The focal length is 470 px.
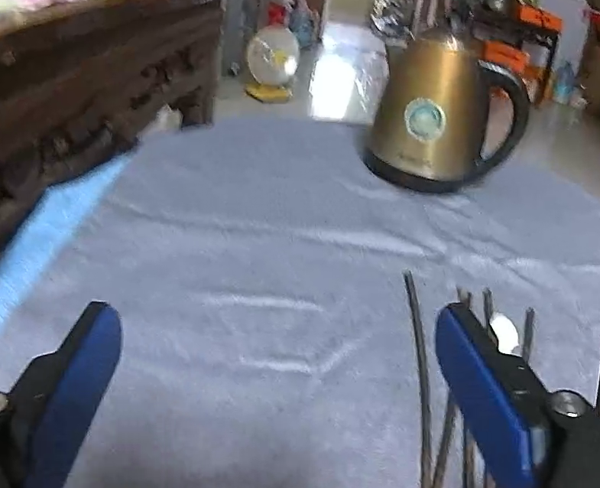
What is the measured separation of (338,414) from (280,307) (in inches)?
4.40

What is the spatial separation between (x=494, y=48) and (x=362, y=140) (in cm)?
385.0

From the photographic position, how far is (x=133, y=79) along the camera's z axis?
595mm

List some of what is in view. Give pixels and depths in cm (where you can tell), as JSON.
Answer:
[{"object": "gold kettle", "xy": [444, 114], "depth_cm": 56.1}, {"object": "white spoon", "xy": [505, 333]}]

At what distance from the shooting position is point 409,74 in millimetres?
565

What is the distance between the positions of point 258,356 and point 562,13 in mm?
5133

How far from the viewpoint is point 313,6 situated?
4199 millimetres

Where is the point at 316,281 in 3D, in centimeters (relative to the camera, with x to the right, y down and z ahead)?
(1.5, 3.4, 42.9)

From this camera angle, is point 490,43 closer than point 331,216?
No

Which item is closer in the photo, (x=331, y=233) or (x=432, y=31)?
(x=331, y=233)

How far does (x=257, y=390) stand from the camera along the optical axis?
319mm

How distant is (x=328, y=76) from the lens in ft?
10.849

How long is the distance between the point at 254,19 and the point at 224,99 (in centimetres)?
107.4

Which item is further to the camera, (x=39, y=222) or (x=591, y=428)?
(x=39, y=222)

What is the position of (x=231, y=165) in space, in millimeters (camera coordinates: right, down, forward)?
(-87, -99, 588)

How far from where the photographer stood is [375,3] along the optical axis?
14.653 ft

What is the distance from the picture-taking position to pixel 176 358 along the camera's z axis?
0.327 m

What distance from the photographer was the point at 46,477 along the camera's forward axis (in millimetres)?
68
